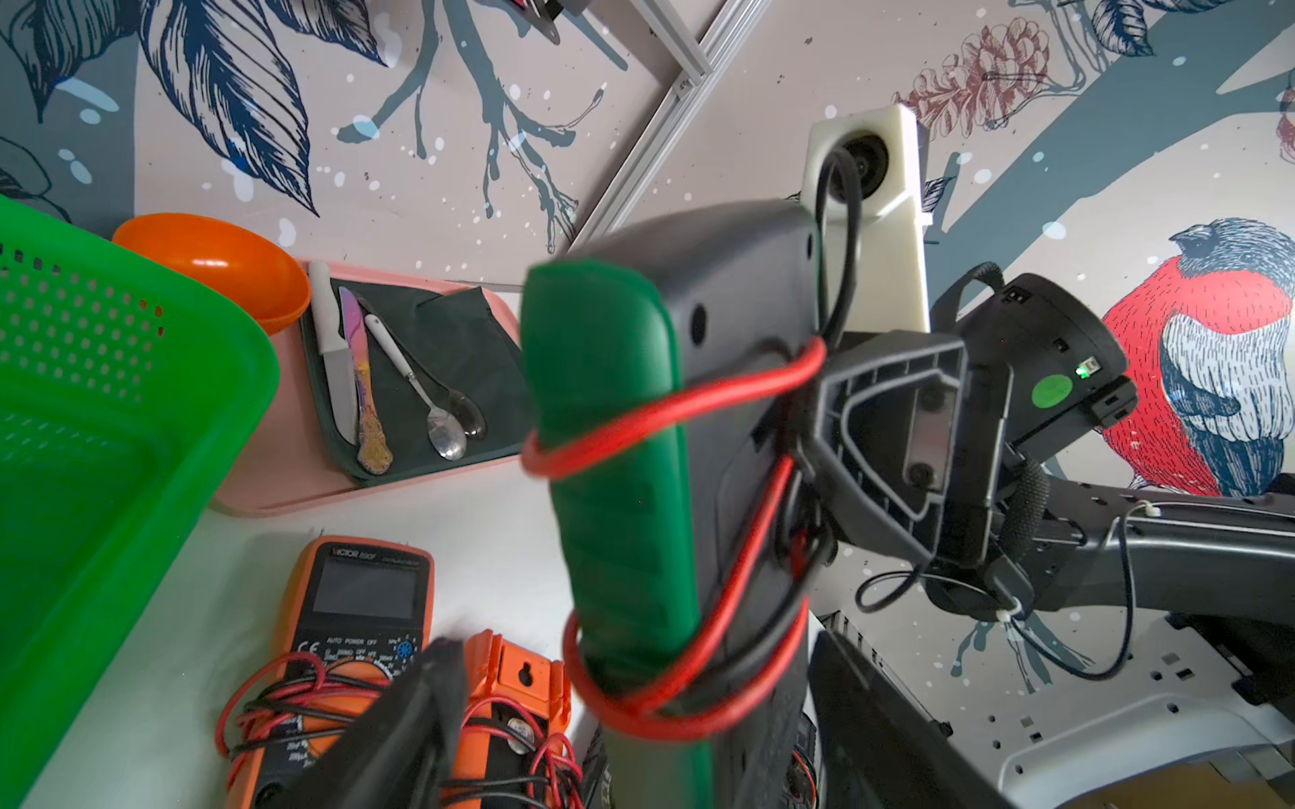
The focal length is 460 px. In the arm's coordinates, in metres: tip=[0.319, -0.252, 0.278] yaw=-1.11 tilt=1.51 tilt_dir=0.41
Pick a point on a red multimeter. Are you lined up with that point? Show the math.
Red multimeter: pixel (357, 599)
Where the gripper would land if lowered vertically: below the image
Offset right in the image: about -0.050 m
Offset up in the image: about 0.121 m
Image right, in the arm's axes = (cos(yaw), sin(yaw)) = (cos(-1.11), sin(-1.11)) = (0.445, -0.896)
Image up, in the arm's axes = (-sin(yaw), cos(yaw)) = (0.896, 0.445)
Move = offset right * image right + offset up * image up = -0.050 * (0.445, -0.896) + 0.121 * (0.896, 0.445) = (0.086, 0.099) m
Goal = tip + move = (0.319, -0.252) + (0.086, 0.099) = (0.405, -0.153) m
Length of the move = sqrt(0.086^2 + 0.099^2) = 0.131 m
Lined up (within 0.02 m)? 0.131 >= 0.02, so no
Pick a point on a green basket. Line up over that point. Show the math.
Green basket: pixel (137, 363)
Where the gripper would land if lowered vertically: below the image
Offset right in the image: about -0.226 m
Offset up in the image: about 0.192 m
Image right, in the arm's axes = (cos(yaw), sin(yaw)) = (cos(-1.11), sin(-1.11)) = (0.445, -0.896)
Image up, in the arm's axes = (-sin(yaw), cos(yaw)) = (0.896, 0.445)
Move = offset right * image right + offset up * image up = -0.226 * (0.445, -0.896) + 0.192 * (0.896, 0.445) = (0.071, 0.288) m
Goal = tip + move = (0.319, -0.252) + (0.071, 0.288) = (0.390, 0.036) m
Length of the move = sqrt(0.071^2 + 0.288^2) = 0.297 m
Already lined up (within 0.02 m)? 0.297 >= 0.02, so no
